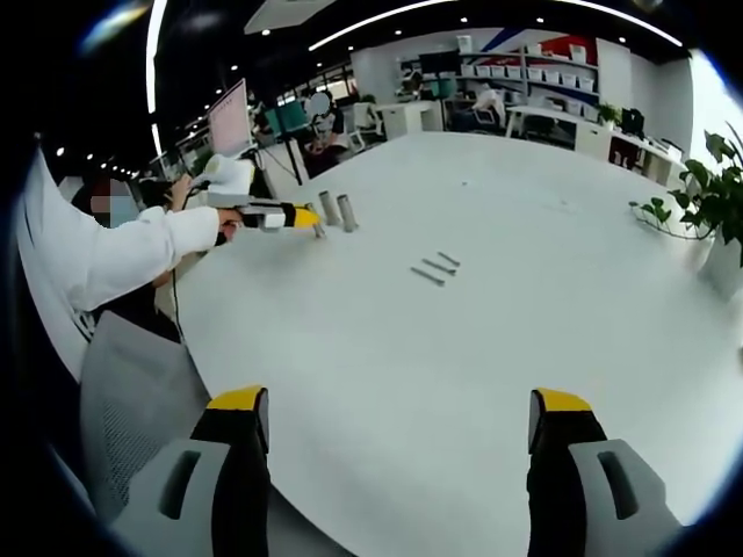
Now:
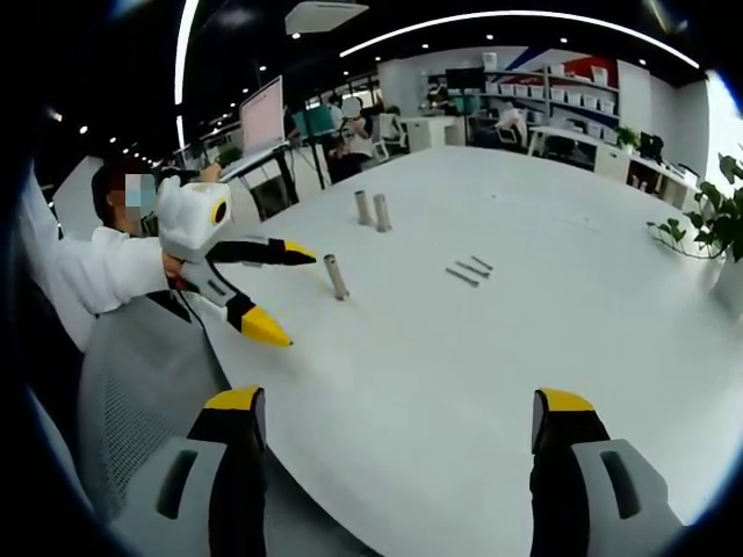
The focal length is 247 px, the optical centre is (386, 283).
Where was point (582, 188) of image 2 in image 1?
[561, 169]
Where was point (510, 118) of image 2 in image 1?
[487, 100]
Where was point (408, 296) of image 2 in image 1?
[371, 300]
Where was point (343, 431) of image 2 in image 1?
[312, 440]
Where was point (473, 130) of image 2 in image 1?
[450, 113]
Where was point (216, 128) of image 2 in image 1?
[192, 131]
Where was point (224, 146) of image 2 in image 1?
[201, 149]
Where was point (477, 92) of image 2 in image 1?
[453, 75]
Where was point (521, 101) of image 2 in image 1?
[498, 82]
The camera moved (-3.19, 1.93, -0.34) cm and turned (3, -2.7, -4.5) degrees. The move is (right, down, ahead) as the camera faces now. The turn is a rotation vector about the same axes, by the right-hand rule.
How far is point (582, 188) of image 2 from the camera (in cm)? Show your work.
In image 1: (561, 169)
Lens distortion: too large to triangulate
Estimated depth ≈ 51.5 cm
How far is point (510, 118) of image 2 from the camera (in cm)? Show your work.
In image 1: (487, 100)
Lens distortion: too large to triangulate
Estimated depth ≈ 305.8 cm
